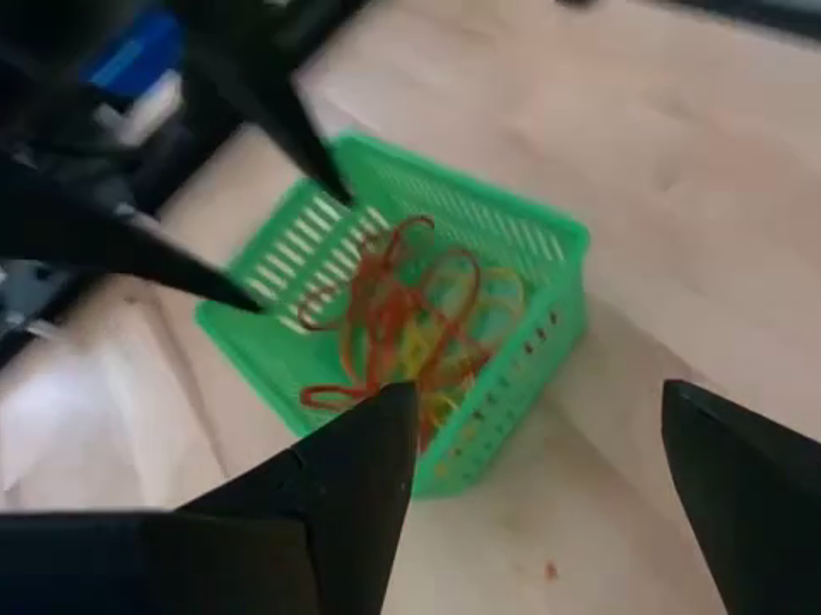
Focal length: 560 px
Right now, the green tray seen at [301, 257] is 20.2 centimetres from the gripper tips.
